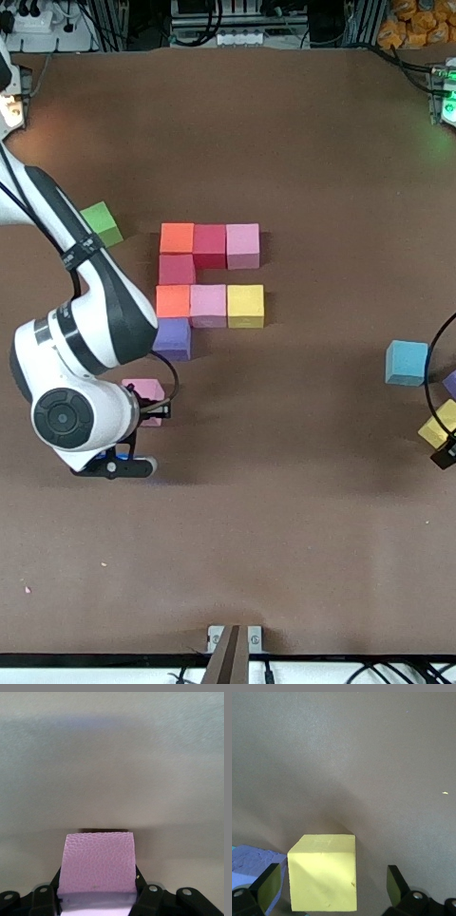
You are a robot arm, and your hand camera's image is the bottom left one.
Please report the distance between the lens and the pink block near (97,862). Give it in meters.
Somewhere near 0.139 meters.
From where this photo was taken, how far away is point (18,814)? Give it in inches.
I'd estimate 6.9 inches.
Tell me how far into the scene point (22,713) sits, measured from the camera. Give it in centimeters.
14.0 centimeters or so.
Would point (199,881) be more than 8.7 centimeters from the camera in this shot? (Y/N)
Y
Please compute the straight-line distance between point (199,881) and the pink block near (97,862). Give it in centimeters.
roughly 12.2 centimeters
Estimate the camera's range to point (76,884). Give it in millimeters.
It's 120 millimeters away.
